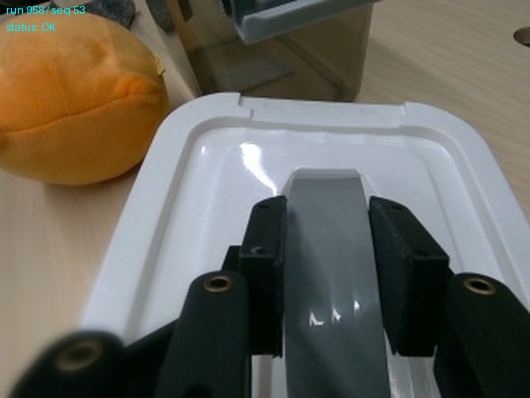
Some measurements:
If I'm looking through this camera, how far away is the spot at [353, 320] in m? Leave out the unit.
0.078
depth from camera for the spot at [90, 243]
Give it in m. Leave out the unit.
0.245
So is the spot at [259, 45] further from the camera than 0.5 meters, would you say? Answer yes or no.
no
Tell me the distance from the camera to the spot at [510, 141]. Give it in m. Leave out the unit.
0.247
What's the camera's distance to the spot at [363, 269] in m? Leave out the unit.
0.084
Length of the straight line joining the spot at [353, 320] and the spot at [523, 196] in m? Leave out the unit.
0.201
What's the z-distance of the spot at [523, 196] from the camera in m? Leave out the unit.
0.215
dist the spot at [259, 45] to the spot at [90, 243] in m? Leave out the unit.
0.169
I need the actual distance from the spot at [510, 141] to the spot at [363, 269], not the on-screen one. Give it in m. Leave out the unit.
0.231
